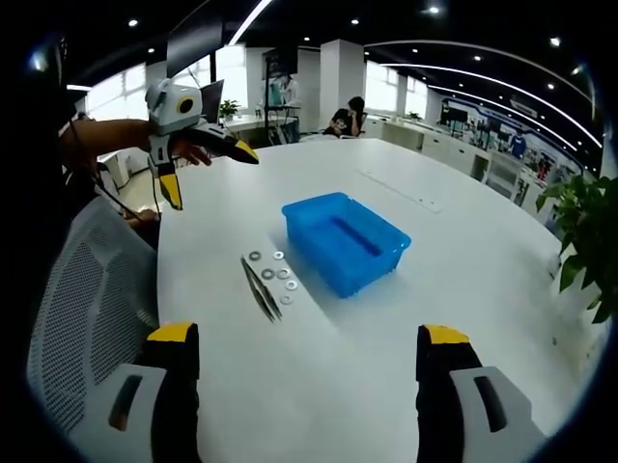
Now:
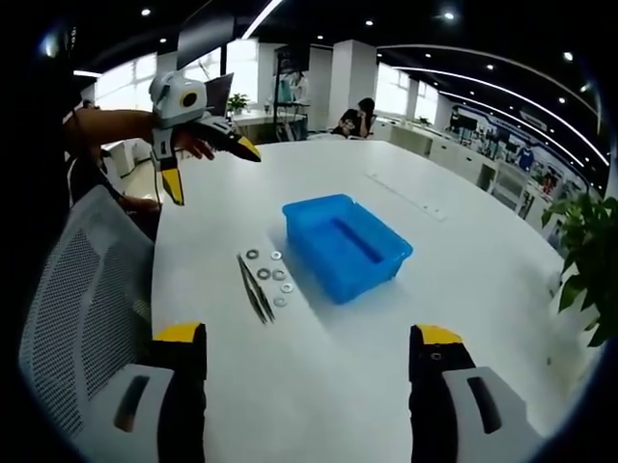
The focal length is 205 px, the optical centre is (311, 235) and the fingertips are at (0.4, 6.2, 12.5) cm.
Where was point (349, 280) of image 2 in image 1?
[351, 274]
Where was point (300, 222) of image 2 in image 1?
[300, 221]
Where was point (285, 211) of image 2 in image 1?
[284, 212]
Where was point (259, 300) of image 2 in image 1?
[265, 299]
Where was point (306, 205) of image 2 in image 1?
[304, 205]
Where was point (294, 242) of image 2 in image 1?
[295, 241]
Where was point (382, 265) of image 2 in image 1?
[382, 258]
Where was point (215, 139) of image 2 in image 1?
[212, 144]
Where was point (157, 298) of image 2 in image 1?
[164, 306]
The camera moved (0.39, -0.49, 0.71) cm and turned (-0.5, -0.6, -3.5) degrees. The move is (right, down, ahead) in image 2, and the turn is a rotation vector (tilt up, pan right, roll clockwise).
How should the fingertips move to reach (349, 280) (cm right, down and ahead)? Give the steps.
In image 1: (351, 274)
Lens distortion: small
Without the rotation = (351, 274) rotated by (0.5, 0.6, 3.5) degrees = (351, 275)
Shift in y = 275 - 280 = -5 px, too small to triangulate
Depth by eye ≈ 20.5 cm
Right of the camera = (x - centre x) * depth / focal length = (349 - 311) * 20.5 / 205 = 3.8 cm
Down from the camera = (y - centre y) * depth / focal length = (280 - 235) * 20.5 / 205 = 4.5 cm
Offset = (right, down, depth) - fingertips = (3.8, 4.5, 20.5) - (0.4, 6.2, 12.5) = (3.4, -1.7, 8.0) cm
Would closing now pinch that exact spot? no
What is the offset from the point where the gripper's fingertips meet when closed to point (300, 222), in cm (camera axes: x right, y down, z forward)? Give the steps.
In image 1: (300, 221)
Lens distortion: small
Without the rotation = (300, 221) rotated by (0.5, 0.6, 3.5) degrees = (303, 219)
Shift in x = 303 - 300 = 3 px, too small to triangulate
Depth by eye ≈ 33.6 cm
Right of the camera = (x - centre x) * depth / focal length = (300 - 311) * 33.6 / 205 = -1.8 cm
Down from the camera = (y - centre y) * depth / focal length = (222 - 235) * 33.6 / 205 = -2.1 cm
Offset = (right, down, depth) - fingertips = (-1.8, -2.1, 33.6) - (0.4, 6.2, 12.5) = (-2.2, -8.3, 21.1) cm
Would closing now pinch that exact spot? no
